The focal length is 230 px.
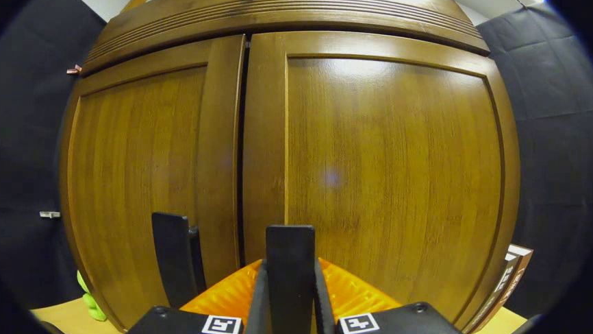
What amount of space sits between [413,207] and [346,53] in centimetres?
15.8

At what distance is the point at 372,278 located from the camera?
0.520ft

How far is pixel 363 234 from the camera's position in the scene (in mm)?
160

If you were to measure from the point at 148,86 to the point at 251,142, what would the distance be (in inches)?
5.45

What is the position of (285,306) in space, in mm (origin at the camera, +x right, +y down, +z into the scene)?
(-6, 103, 117)

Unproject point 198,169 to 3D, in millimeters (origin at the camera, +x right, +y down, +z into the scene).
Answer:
(-82, 3, 171)

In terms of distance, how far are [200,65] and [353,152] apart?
0.548 feet

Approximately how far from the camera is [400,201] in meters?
0.160

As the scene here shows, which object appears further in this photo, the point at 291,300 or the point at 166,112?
the point at 166,112

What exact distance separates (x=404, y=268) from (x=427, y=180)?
88 millimetres

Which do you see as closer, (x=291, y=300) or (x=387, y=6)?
(x=291, y=300)

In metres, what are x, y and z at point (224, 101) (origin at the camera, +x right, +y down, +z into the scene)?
(-0.061, -0.063, 0.172)

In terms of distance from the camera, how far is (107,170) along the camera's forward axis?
17.5 cm

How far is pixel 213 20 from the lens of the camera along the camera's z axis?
17.2cm

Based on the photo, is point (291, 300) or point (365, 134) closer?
point (291, 300)

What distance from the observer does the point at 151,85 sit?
6.92 inches

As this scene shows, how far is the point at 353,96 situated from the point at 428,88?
7.5cm

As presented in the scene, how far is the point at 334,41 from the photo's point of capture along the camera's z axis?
0.546 ft

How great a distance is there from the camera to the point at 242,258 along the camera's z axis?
0.167 m

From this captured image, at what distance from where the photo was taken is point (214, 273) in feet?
0.547

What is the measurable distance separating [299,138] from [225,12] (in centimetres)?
18.1
